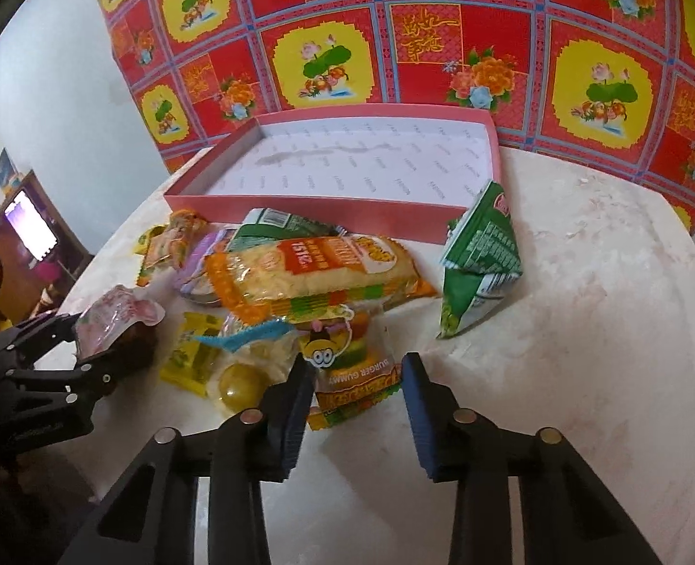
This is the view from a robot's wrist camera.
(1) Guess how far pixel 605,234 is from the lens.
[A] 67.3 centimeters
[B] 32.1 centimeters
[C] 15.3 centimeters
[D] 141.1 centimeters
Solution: C
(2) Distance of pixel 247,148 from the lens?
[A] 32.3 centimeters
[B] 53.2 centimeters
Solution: A
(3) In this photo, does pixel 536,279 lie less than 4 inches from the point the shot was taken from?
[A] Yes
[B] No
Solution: B
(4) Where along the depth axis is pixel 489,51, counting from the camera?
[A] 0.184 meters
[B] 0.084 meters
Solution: A
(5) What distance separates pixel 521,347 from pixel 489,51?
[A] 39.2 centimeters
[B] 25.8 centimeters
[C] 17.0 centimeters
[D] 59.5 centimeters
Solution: B
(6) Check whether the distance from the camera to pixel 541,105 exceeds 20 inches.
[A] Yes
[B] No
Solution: B
